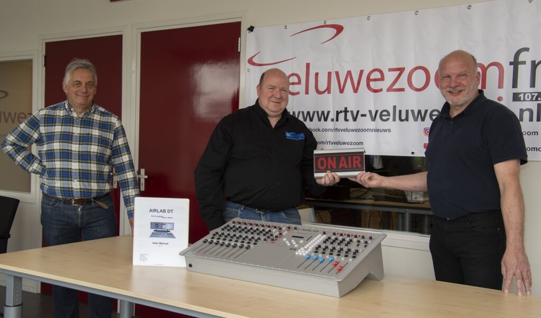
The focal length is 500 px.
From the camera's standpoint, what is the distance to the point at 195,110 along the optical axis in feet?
13.1

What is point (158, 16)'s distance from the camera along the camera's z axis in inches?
161

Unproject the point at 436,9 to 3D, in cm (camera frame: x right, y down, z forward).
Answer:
(99, -90, 300)

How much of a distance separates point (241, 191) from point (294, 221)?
0.36m

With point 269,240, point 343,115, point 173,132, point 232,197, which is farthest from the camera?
point 173,132

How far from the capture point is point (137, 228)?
85.8 inches

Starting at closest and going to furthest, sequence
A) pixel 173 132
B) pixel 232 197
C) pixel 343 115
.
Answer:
pixel 232 197, pixel 343 115, pixel 173 132

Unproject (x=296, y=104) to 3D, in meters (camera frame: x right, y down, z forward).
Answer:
(0.18, -0.38, 3.49)

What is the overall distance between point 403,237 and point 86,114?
213 cm

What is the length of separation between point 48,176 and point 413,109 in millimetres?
2257

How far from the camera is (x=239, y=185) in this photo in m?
2.75

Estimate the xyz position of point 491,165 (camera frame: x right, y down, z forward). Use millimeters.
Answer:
(1007, 30, 2283)

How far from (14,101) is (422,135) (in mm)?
4072

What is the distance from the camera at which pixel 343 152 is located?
240 centimetres

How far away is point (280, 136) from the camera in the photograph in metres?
2.85

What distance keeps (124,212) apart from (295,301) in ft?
9.81

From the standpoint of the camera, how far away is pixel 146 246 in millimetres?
2164

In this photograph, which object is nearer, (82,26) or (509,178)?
(509,178)

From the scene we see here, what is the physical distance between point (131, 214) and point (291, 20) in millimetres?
1711

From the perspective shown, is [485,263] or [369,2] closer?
[485,263]

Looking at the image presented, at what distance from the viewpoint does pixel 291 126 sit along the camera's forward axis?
2910mm

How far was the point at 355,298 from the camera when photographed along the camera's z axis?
5.65 ft

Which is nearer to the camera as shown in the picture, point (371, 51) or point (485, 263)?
point (485, 263)
